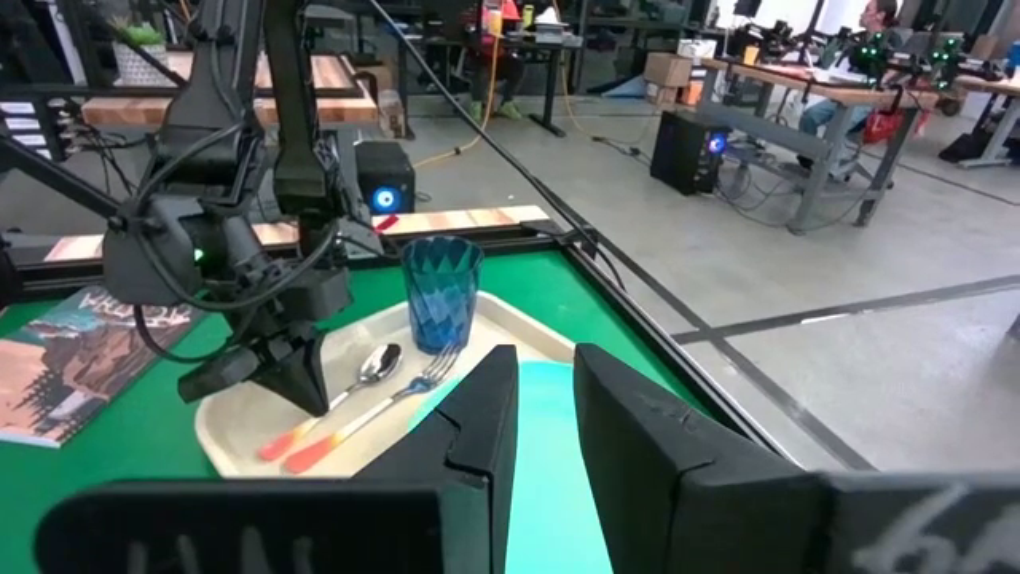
Physically, the cup at pixel (440, 260) is about 125 mm in length.
To grasp the cup at pixel (440, 260), the gripper must open about 72 mm.
The Euclidean distance from the cup at pixel (440, 260) to the spoon at pixel (380, 364) measures 132 mm.
In this image, the depth of the spoon at pixel (380, 364) is roughly 562 mm.
